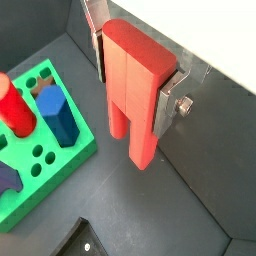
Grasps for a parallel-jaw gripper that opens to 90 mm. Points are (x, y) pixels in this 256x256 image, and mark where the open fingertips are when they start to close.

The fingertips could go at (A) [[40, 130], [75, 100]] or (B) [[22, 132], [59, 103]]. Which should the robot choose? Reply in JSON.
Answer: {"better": "A", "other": "finger_hits_object"}

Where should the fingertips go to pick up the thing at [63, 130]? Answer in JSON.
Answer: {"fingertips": [[39, 125], [73, 100]]}

